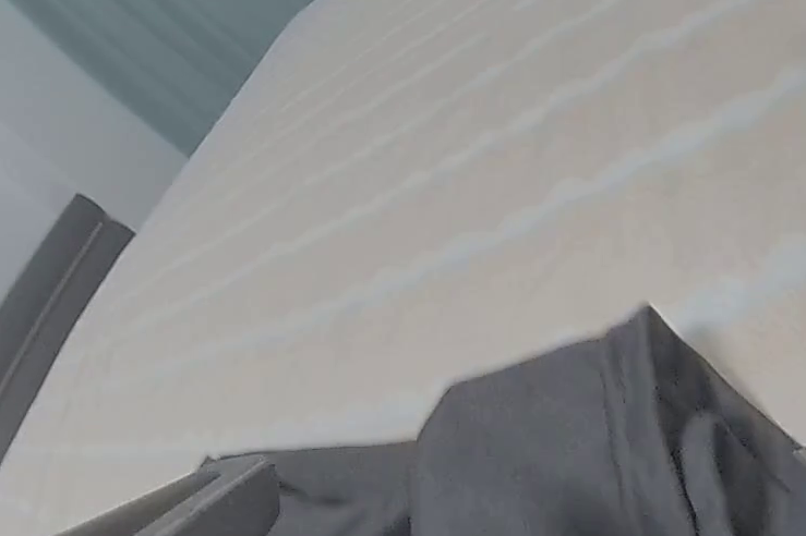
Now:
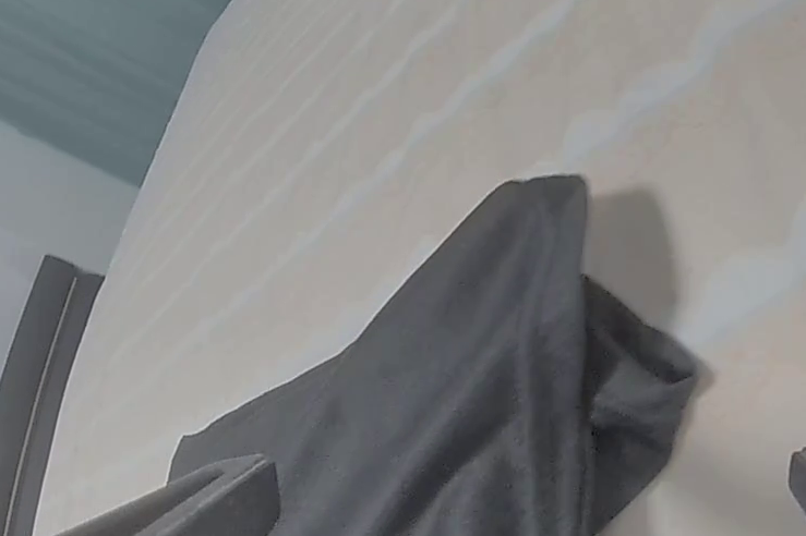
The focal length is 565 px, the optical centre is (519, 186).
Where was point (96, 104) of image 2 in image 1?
[164, 61]
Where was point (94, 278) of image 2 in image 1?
[122, 231]
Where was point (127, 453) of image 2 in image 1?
[128, 438]
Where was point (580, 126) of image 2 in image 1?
[789, 247]
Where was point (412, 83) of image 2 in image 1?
[555, 138]
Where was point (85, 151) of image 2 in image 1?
[141, 105]
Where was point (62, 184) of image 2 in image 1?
[111, 131]
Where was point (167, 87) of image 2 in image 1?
[237, 63]
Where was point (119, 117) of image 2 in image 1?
[183, 80]
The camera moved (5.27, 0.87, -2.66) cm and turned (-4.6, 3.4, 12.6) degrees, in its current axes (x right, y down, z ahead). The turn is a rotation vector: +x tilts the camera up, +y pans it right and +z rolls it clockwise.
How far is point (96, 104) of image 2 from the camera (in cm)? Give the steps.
Same point in image 1: (164, 61)
Lens distortion: too large to triangulate
Depth ≈ 197.0 cm
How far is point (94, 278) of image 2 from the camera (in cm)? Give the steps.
Same point in image 1: (122, 231)
Lens distortion: too large to triangulate
Depth ≈ 204.1 cm
